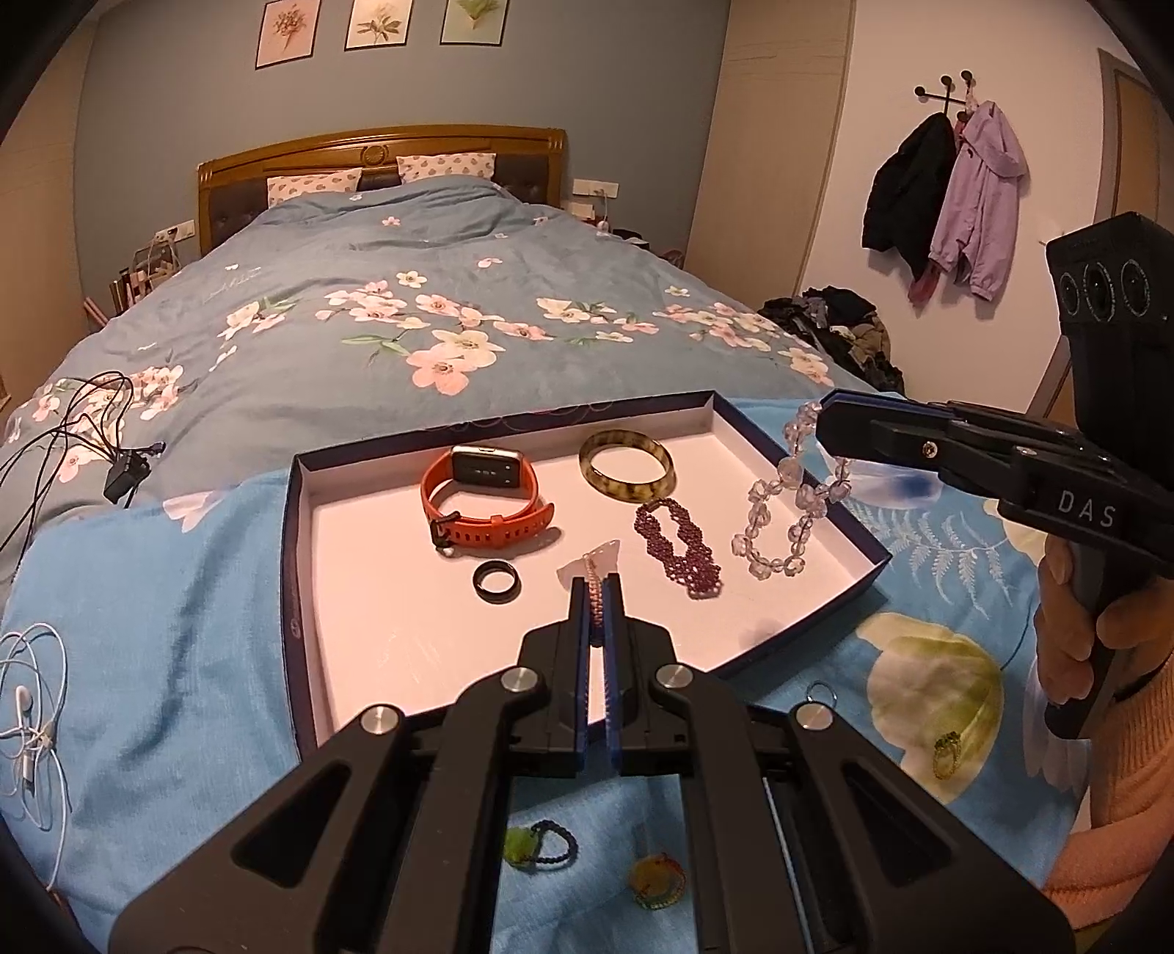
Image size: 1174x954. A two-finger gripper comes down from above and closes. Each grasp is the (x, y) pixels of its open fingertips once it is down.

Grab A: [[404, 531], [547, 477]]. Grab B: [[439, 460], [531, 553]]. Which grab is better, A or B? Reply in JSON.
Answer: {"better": "A", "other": "blocked"}

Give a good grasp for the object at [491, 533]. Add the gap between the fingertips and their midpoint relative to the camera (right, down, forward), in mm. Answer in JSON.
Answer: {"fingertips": [[404, 506], [555, 500]], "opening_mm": 85, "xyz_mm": [-62, 16, 243]}

